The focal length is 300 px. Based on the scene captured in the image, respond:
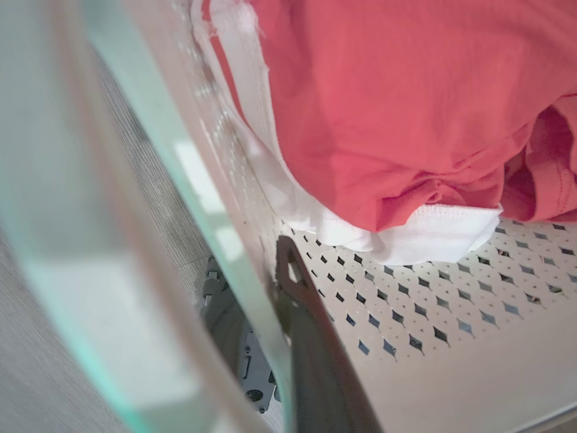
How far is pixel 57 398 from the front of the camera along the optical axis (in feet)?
1.701

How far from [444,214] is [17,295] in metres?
0.602

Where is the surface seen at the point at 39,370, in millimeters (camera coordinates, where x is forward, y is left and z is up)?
(489, 442, -274)

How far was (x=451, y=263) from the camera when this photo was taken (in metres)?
0.182

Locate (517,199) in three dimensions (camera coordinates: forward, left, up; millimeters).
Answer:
(180, -139, 10)

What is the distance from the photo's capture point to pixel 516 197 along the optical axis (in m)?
0.180

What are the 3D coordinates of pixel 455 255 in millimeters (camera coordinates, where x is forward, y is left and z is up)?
(178, -99, -23)

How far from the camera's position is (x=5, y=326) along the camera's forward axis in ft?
1.475

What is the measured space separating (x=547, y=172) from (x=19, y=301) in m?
0.661

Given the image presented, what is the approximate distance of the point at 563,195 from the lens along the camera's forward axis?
164 millimetres

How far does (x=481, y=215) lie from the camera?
0.545 feet

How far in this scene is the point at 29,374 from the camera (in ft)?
1.604

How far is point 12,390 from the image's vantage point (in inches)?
19.54

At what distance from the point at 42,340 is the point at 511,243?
654 millimetres

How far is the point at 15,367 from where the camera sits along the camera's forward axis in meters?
0.480

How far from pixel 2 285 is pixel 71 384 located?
0.220 m
